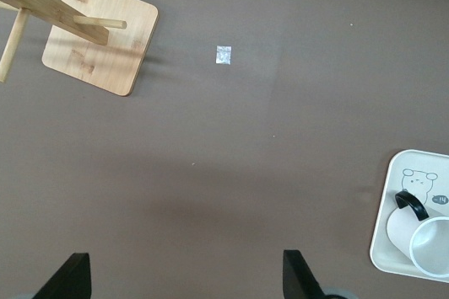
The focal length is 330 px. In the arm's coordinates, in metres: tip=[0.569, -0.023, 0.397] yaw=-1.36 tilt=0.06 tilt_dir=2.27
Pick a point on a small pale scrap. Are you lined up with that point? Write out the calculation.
Small pale scrap: at (224, 56)
Going straight down, the gripper lands at: (215, 145)
Gap right in the image ≈ 0.017 m
Gap up in the image ≈ 0.151 m
Image right, in the arm's axes = (cos(yaw), sin(yaw)) = (cos(-1.36), sin(-1.36)) = (0.209, -0.978)
Image up, in the arm's axes = (-sin(yaw), cos(yaw)) = (0.978, 0.209)
Move = gap right · image right + gap up · image up = 0.017 · (0.209, -0.978) + 0.151 · (0.978, 0.209) = (0.151, 0.015) m
New position = tip + move = (0.569, -0.023) + (0.151, 0.015) = (0.720, -0.008) m
Distance to move = √(0.151² + 0.015²) = 0.152 m
Lined up (within 0.02 m)? 0.152 ≥ 0.02, so no
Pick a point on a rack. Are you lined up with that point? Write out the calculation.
Rack: at (98, 35)
Going straight down, the gripper lands at: (215, 145)
Gap right in the image ≈ -0.179 m
Gap up in the image ≈ 0.182 m
Image right, in the arm's axes = (cos(yaw), sin(yaw)) = (cos(-1.36), sin(-1.36)) = (0.209, -0.978)
Image up, in the arm's axes = (-sin(yaw), cos(yaw)) = (0.978, 0.209)
Move = gap right · image right + gap up · image up = -0.179 · (0.209, -0.978) + 0.182 · (0.978, 0.209) = (0.141, 0.213) m
New position = tip + move = (0.569, -0.023) + (0.141, 0.213) = (0.710, 0.190) m
Distance to move = √(0.141² + 0.213²) = 0.255 m
Lined up (within 0.02 m)? 0.255 ≥ 0.02, so no
